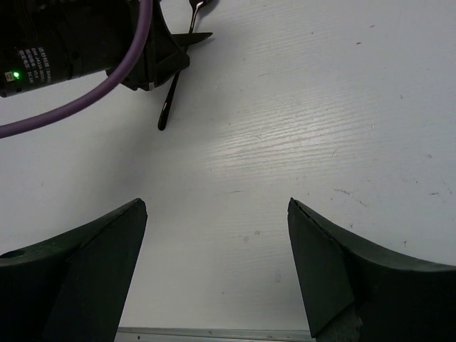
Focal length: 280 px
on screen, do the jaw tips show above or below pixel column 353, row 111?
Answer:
The jaw tips appear below pixel column 353, row 111 in the picture.
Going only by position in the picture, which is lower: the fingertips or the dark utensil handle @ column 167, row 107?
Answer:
The fingertips are lower in the picture.
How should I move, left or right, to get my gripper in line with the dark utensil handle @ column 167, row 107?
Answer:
From what I can see, left.
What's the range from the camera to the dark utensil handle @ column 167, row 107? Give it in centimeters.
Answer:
I'd say 35.8 cm.
